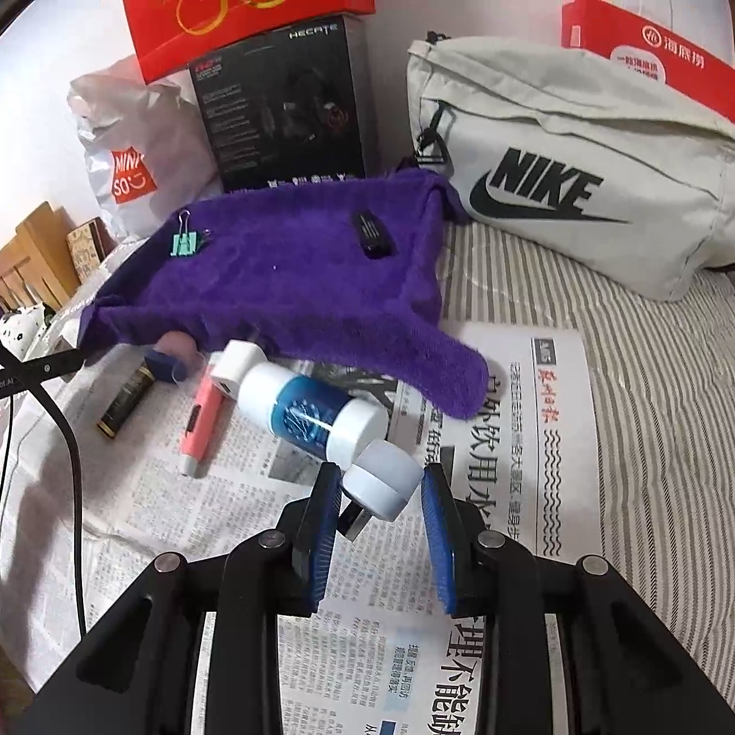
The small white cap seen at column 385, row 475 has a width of 2.1 cm.
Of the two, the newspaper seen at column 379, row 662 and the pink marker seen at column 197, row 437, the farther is the pink marker.
